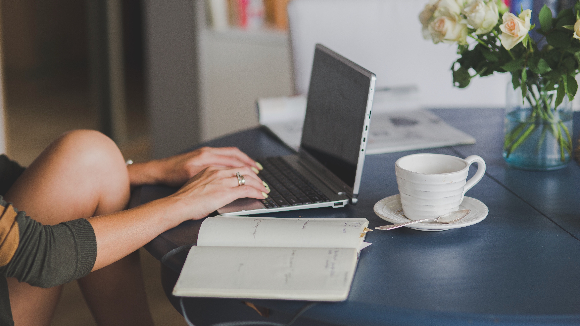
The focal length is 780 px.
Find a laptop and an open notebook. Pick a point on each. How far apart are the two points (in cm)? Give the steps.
Laptop: pixel (320, 142), depth ≈ 115.7 cm
Open notebook: pixel (274, 258), depth ≈ 86.0 cm
Difference across the image ≈ 14.9 cm
Depth difference = 115.7 - 86.0 = 29.7 cm
Distance = √(difference across the image² + depth difference²) = √(14.9² + 29.7²) = 33.2 cm
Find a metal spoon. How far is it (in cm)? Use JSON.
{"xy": [439, 220], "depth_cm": 94.9}
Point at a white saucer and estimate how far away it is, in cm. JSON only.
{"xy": [398, 217], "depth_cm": 97.1}
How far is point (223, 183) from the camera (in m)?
1.03
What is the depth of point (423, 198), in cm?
93.8
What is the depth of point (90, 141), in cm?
110.8
